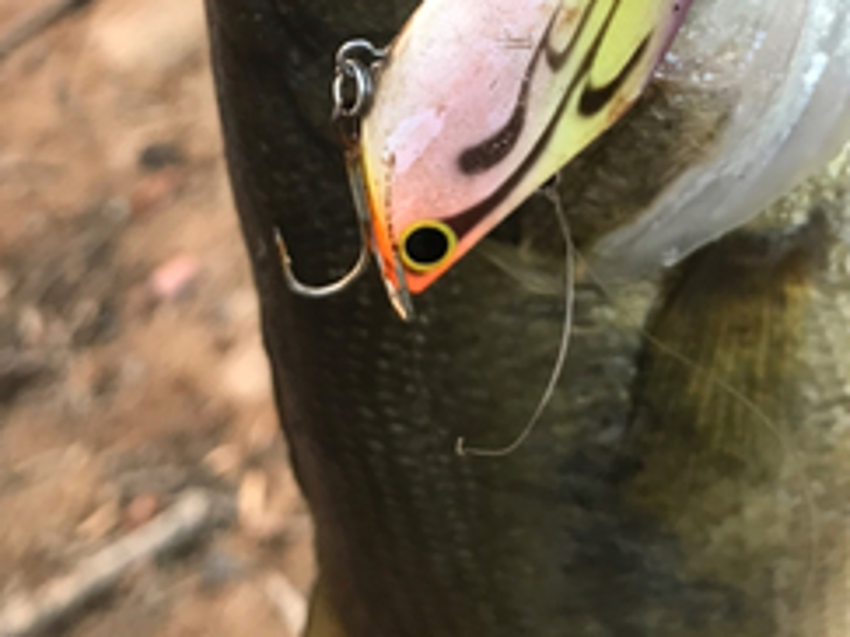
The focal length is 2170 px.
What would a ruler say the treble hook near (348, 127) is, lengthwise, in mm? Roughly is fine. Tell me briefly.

It measures roughly 22 millimetres.

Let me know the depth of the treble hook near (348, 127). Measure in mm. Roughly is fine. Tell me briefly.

191 millimetres or so.

